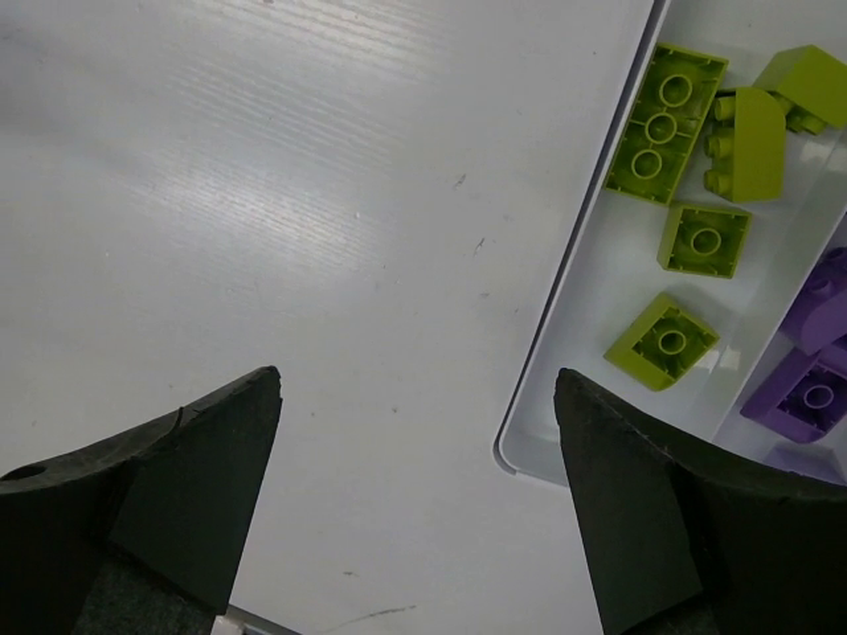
Q: How far does the white container at (573, 318) sit from the gripper fingertips? (in millimetres) Tell me briefly.
A: 165 mm.
